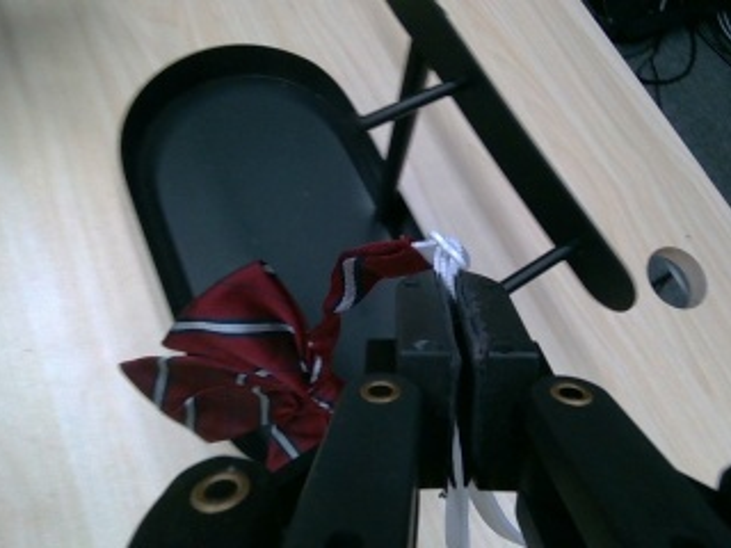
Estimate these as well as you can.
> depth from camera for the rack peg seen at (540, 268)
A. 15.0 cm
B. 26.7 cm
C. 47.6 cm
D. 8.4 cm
A
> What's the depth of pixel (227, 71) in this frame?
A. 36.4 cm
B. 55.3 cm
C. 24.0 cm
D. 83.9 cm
A
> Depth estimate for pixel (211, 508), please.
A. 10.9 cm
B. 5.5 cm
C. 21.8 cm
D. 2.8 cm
B
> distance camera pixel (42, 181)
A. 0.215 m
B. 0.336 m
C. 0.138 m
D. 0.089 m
B
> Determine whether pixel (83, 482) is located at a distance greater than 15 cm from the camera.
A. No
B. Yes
B
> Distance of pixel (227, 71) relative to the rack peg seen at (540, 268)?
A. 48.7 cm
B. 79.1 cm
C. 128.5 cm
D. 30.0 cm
D
